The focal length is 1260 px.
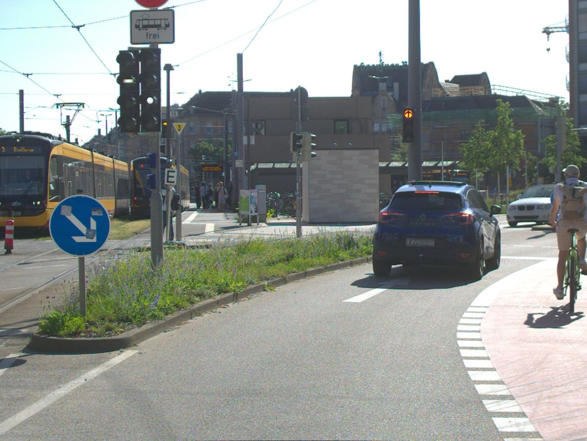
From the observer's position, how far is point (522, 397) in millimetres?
9416

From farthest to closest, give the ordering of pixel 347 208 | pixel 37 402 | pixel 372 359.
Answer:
1. pixel 347 208
2. pixel 372 359
3. pixel 37 402

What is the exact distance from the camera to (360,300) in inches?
665

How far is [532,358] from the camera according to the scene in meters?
11.6

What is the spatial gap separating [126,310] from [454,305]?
532 cm

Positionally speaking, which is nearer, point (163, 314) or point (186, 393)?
point (186, 393)

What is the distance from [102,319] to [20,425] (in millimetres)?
4483

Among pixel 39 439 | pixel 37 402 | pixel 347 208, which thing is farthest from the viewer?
pixel 347 208

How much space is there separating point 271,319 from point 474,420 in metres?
6.01

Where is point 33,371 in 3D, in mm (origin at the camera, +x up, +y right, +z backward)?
(-1248, -2162, -10468)

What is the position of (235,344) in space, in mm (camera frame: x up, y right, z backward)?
(-1195, -560, -12199)

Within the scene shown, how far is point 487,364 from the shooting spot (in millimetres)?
11023

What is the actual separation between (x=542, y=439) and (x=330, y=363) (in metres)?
3.41

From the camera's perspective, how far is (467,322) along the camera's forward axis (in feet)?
47.0

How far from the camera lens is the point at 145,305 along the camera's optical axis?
12.9m

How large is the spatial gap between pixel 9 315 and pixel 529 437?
8.70 metres

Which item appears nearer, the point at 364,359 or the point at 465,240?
the point at 364,359

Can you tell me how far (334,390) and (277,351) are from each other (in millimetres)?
2069

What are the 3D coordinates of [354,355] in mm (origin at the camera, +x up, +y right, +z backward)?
(-1238, 561, -11635)

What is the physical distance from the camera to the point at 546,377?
10.3m

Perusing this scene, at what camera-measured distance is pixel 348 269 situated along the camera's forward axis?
22.2 m

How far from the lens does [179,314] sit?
13.9 metres

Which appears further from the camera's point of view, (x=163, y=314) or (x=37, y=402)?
(x=163, y=314)
